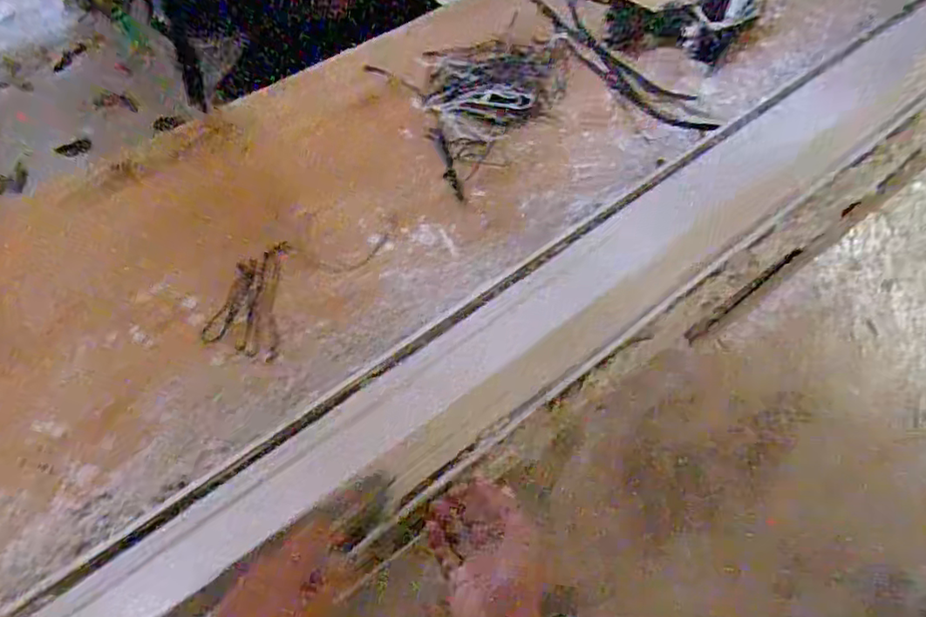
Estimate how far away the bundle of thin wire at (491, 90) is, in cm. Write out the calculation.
Endpoints: (418, 94), (561, 94)
Actual size: about 20.2 cm
Apparent size = 561 - 418 = 143 px
Focal length: about 600 px
Distance = focal length * actual size / apparent size = 600 * 20.2 / 143 = 84.8 cm
